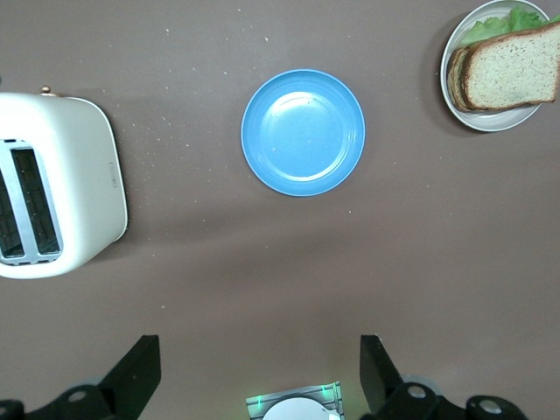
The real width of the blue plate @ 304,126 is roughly 20 centimeters.
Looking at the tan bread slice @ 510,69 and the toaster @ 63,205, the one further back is the tan bread slice.
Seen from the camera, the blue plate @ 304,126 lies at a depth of 55 centimeters.
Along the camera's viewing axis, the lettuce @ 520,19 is 53 centimeters out.
